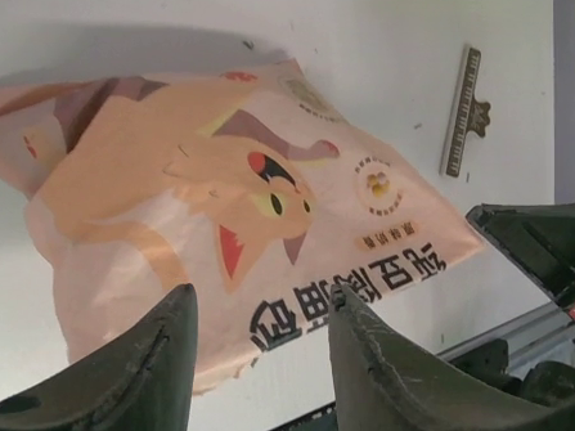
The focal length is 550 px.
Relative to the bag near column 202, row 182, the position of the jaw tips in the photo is lower.
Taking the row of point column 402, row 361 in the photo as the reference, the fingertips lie above it.
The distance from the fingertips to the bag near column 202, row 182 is 134 millimeters.
